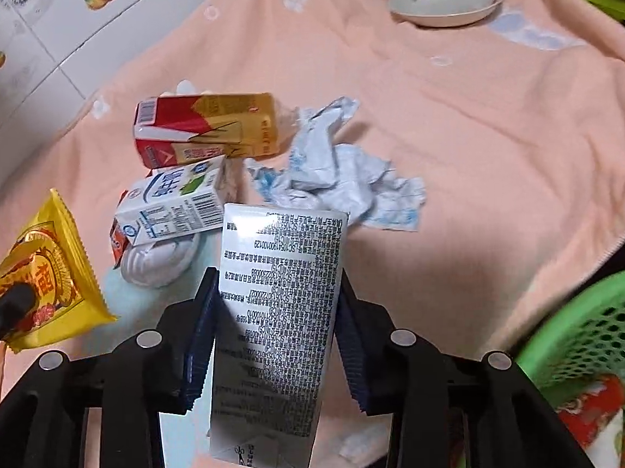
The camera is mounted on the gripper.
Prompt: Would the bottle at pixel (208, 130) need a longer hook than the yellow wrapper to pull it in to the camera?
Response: yes

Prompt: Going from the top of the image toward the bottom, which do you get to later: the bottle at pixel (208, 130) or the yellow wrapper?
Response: the yellow wrapper

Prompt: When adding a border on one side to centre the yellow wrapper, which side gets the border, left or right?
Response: left

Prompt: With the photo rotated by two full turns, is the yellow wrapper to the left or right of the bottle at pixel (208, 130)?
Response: left

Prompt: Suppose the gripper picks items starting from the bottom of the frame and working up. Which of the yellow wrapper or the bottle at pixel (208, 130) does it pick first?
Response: the yellow wrapper

